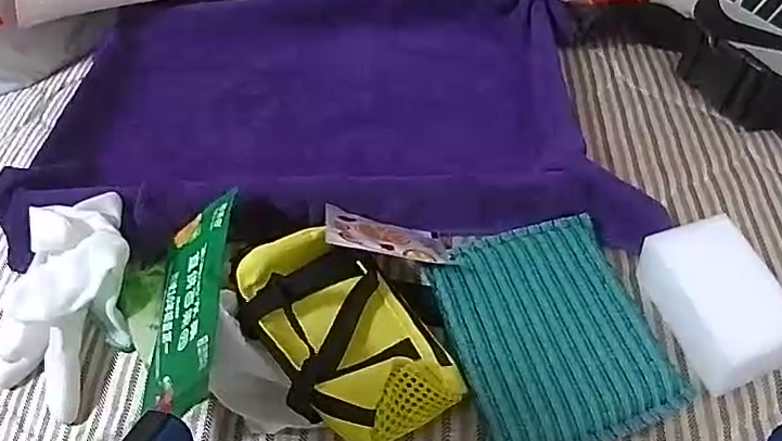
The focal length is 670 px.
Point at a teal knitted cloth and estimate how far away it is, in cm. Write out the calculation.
Location: (554, 337)
Endpoints: (463, 373), (639, 305)
Span in pixels = √((639 − 463)² + (373 − 305)²) = 189 px
Actual span ≈ 8.8 cm
Depth = focal length × actual span / span in pixels = 670 × 8.8 / 189 = 31.2 cm
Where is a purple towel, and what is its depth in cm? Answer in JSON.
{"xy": [327, 109], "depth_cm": 43.0}
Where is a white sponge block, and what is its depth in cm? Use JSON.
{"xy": [728, 304], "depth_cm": 29.1}
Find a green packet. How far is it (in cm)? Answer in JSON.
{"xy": [191, 315], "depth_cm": 27.3}
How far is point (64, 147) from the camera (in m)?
0.38
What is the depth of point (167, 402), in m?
0.25
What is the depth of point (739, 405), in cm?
29.1
